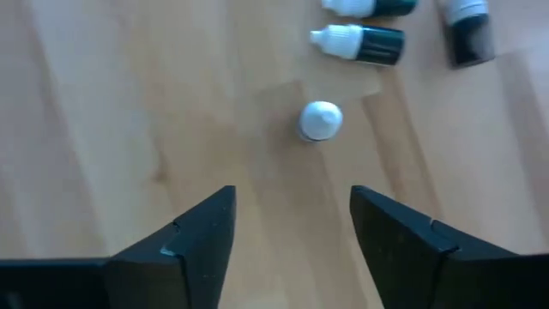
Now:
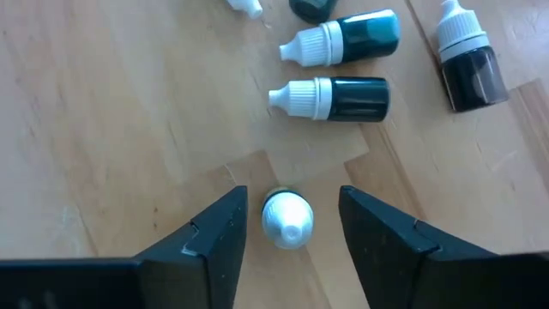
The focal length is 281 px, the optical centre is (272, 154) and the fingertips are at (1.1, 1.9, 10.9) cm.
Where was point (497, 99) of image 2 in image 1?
[487, 57]
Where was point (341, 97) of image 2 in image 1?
[367, 41]
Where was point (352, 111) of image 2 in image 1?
[373, 53]
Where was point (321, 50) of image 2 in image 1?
[355, 2]
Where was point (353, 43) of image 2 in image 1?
[380, 1]
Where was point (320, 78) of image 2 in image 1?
[352, 25]
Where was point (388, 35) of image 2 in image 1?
out of view
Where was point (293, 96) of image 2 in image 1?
[330, 36]
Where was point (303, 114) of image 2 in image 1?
[334, 53]
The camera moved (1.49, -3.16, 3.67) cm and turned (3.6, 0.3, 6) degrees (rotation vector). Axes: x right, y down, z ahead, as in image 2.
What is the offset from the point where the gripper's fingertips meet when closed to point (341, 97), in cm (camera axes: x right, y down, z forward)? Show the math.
Match in image 1: (367, 41)
Lens distortion: small
Without the rotation = (367, 41) rotated by (-3.6, -0.3, -6) degrees = (352, 52)
Disparity in y = 52 - 97 = -45 px
Pixels from centre = 52 - 154 = -102 px
Depth = (focal length * move down - pixels from centre * move ahead) / disparity = (281 * (-3.16) - (-102) * 3.67) / (-45) = (-887.96 - (-374.34)) / (-45) = -513.62 / (-45) = 11.4 cm
Right of the camera = (x - centre x) * depth / focal length = (341 - 272) * 11.4 / 281 = 2.8 cm
Down from the camera = (y - centre y) * depth / focal length = (97 - 154) * 11.4 / 281 = -2.3 cm
Offset = (right, down, depth) - fingertips = (2.8, -2.3, 11.4) - (1.1, 1.9, 10.9) = (1.7, -4.2, 0.5) cm
Between the fingers? no
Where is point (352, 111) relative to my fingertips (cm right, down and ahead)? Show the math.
Match in image 1: (373, 53)
Lens distortion: small
Without the rotation = (373, 53) rotated by (-3.6, -0.3, -6) degrees = (359, 63)
Disparity in y = 63 - 111 = -48 px
Pixels from centre = 63 - 154 = -91 px
Depth = (focal length * move down - pixels from centre * move ahead) / disparity = (281 * (-3.16) - (-91) * 3.67) / (-48) = (-887.96 - (-333.97)) / (-48) = -553.99 / (-48) = 11.5 cm
Right of the camera = (x - centre x) * depth / focal length = (352 - 272) * 11.5 / 281 = 3.3 cm
Down from the camera = (y - centre y) * depth / focal length = (111 - 154) * 11.5 / 281 = -1.8 cm
Offset = (right, down, depth) - fingertips = (3.3, -1.8, 11.5) - (1.1, 1.9, 10.9) = (2.2, -3.7, 0.6) cm
Between the fingers? no
